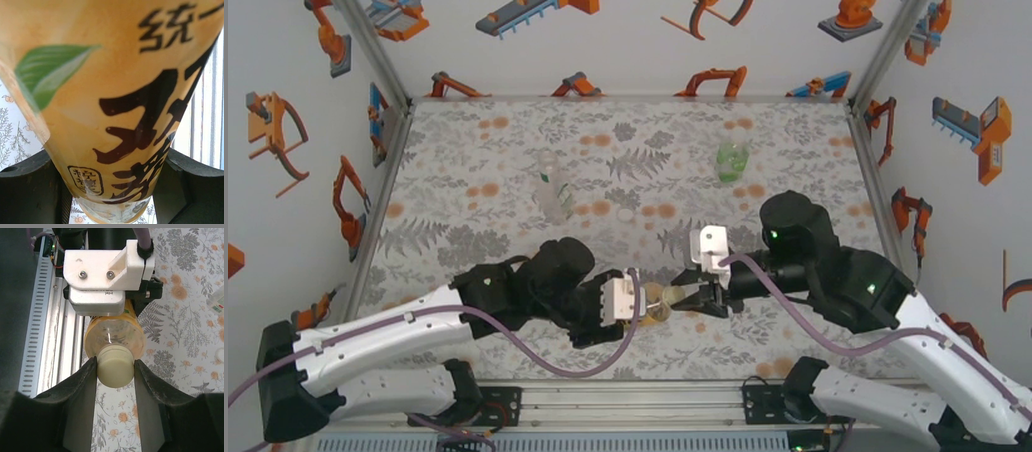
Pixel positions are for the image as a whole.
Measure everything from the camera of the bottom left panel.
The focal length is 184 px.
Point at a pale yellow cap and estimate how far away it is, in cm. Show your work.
Position in the image: (116, 366)
Edge pixels: (115, 344), (115, 388)
Apparent size = 388 − 344 = 44 px
True size ≈ 3.5 cm
Distance from the camera = focal length × true size ÷ apparent size = 184 × 3.5 ÷ 44 = 14.6 cm
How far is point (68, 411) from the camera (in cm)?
6.2
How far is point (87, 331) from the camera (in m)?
0.172
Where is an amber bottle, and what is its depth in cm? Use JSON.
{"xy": [112, 333], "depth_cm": 16.8}
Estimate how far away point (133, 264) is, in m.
0.107
